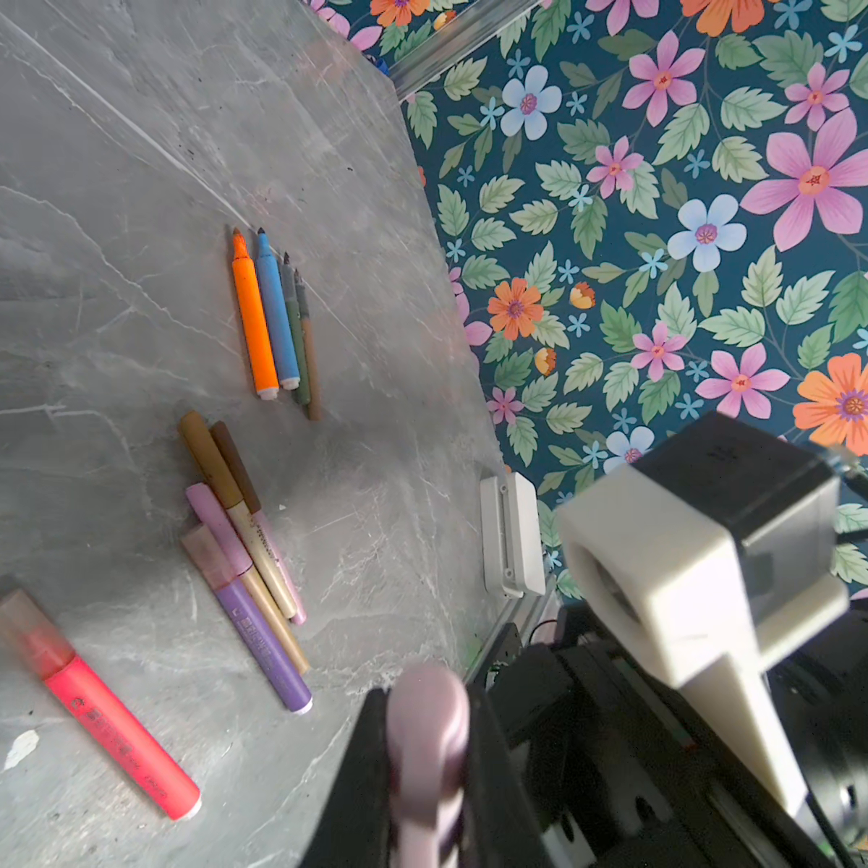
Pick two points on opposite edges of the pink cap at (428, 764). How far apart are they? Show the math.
True size ≈ 1.1 cm
Edges: (391, 764), (464, 764)
Size in pixels = 464 - 391 = 73 px
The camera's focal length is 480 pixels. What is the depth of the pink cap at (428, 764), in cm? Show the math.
Depth = focal length × true size / size in pixels = 480 × 1.1 / 73 = 7.2 cm
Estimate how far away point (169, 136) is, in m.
0.339
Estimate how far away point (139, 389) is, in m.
0.279
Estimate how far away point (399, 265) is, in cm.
59.8
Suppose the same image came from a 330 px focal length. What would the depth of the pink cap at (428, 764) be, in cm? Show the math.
Depth = focal length × true size / size in pixels = 330 × 1.1 / 73 = 5.0 cm
